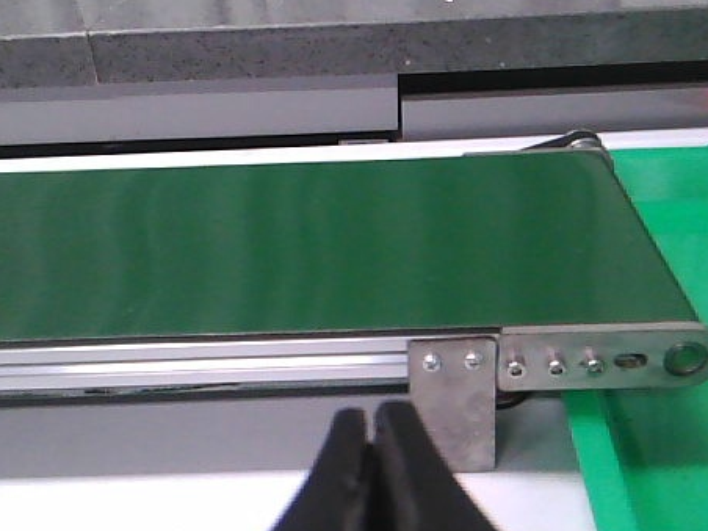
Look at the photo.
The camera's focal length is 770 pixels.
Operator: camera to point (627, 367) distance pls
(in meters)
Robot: Point (627, 367) sits about 0.28 m away.
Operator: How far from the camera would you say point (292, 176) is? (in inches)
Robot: Around 16 in.
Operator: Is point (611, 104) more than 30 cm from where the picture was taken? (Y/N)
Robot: Y.
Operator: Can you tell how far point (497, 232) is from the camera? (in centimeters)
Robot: Estimated at 34 cm.
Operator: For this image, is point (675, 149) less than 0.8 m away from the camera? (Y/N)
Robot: Y.
